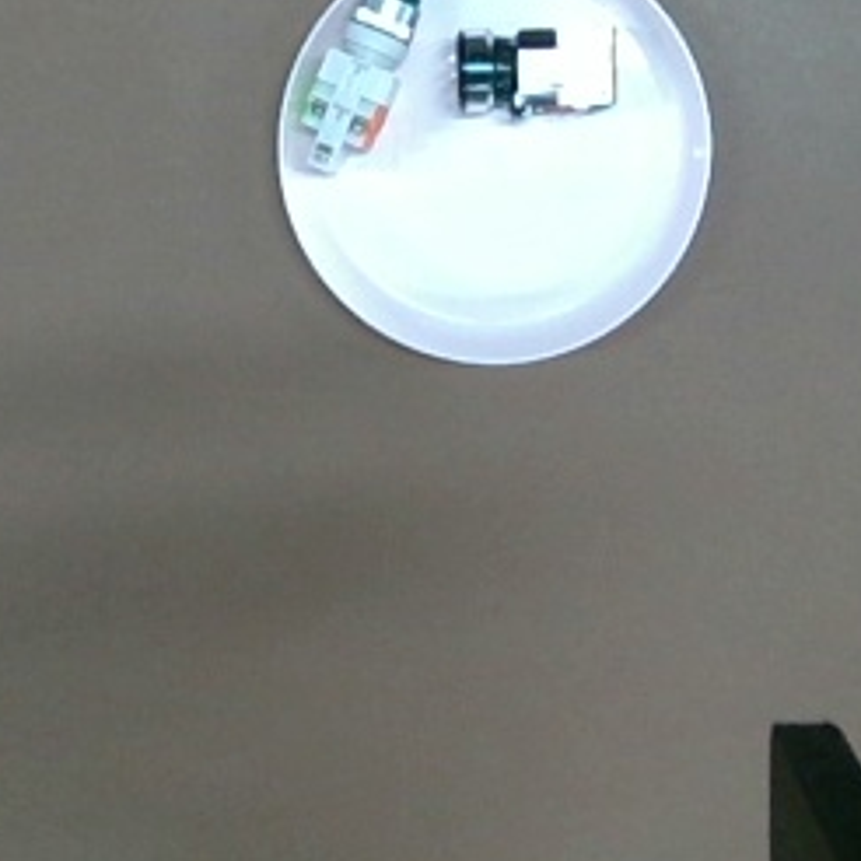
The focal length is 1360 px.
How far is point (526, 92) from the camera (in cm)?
57.8
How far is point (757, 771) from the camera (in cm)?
61.2
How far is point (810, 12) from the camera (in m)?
0.584
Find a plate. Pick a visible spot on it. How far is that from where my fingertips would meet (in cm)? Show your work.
Where the fingertips would meet: at (370, 754), depth ≈ 16.4 cm
Plate: at (495, 239), depth ≈ 59.5 cm
Ahead = object depth − fingertip depth = 59.5 − 16.4 = 43.1 cm
Right of the fingertips ≈ 2.6 cm
Down from the fingertips ≈ -6.9 cm
Straight-line distance = √(ahead² + right² + down²) = √(43.1² + 2.6² + (-6.9)²) = 43.7 cm
